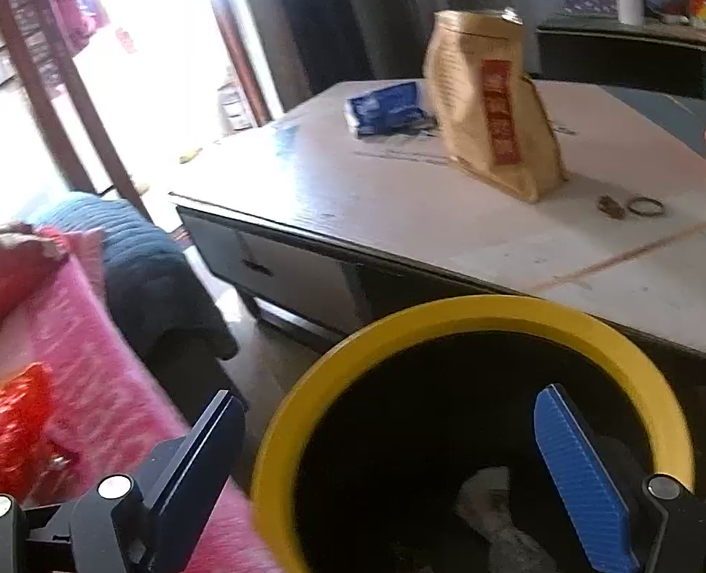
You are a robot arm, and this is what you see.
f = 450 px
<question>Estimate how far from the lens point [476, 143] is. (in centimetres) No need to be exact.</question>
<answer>Judging by eye, point [476, 143] is 58 centimeters from the camera.</answer>
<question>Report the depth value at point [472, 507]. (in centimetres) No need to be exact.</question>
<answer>Point [472, 507] appears at a camera distance of 41 centimeters.</answer>
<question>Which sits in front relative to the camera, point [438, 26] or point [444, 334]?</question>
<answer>In the comparison between point [438, 26] and point [444, 334], the closer to the camera is point [444, 334].</answer>
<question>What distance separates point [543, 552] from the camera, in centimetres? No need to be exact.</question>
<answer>Judging by eye, point [543, 552] is 34 centimeters from the camera.</answer>
